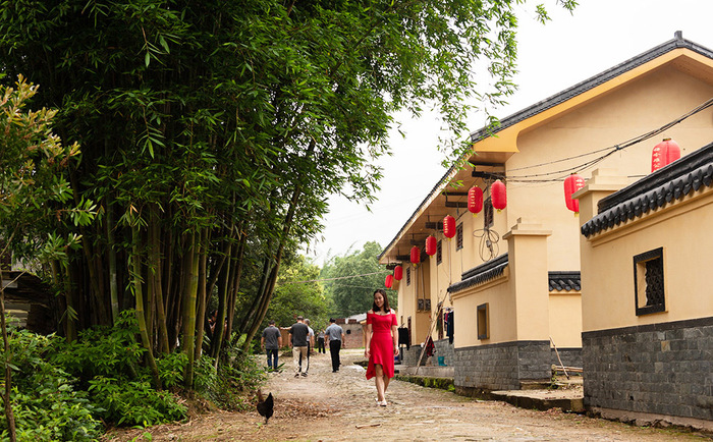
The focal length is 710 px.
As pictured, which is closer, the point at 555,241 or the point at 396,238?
the point at 555,241

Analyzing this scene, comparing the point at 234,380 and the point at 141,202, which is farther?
the point at 234,380

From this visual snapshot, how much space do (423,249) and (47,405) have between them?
62.1 ft

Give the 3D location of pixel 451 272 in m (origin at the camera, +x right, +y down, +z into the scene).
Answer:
(2.69, 1.45, 20.03)

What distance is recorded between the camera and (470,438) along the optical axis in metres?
5.84

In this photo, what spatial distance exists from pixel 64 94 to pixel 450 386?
34.9 feet

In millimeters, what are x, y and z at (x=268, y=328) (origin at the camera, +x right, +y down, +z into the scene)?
(-2196, 2678, 17703)

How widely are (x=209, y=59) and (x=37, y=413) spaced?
11.2 feet

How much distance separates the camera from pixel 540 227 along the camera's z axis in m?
11.3

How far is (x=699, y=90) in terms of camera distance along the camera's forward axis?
1534 cm

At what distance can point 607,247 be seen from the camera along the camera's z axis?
27.4ft

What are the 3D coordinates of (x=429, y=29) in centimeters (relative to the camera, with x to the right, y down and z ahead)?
(92, -242, 896)

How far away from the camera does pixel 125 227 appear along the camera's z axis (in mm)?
7141

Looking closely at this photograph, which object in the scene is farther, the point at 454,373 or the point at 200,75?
the point at 454,373

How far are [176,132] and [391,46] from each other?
2591 millimetres

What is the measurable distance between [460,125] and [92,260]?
5.13 meters

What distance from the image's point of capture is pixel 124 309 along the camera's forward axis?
7461 mm

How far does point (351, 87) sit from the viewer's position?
7.67 m

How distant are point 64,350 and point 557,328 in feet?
28.0

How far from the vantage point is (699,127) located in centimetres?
1509

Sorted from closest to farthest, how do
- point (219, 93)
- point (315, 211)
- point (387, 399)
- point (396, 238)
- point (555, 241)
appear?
point (219, 93)
point (315, 211)
point (387, 399)
point (555, 241)
point (396, 238)

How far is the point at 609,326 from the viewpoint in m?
8.16

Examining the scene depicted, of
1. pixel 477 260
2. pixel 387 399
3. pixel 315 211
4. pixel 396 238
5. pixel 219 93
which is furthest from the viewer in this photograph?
pixel 396 238
